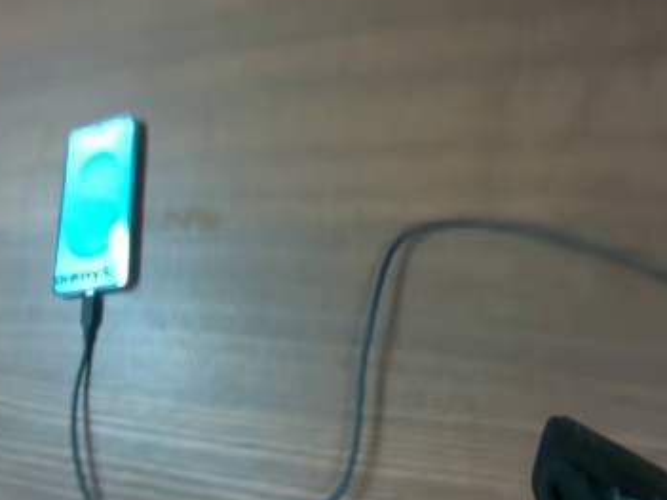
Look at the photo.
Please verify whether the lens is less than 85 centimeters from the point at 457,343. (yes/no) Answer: Yes
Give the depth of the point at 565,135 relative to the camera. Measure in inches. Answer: Depth: 15.6 inches.
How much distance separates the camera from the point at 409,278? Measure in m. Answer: Close to 0.389 meters.
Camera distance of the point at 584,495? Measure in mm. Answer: Its depth is about 89 millimeters.
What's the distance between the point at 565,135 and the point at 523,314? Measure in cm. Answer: 11.4 centimeters
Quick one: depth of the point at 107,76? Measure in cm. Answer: Roughly 51.7 centimeters.
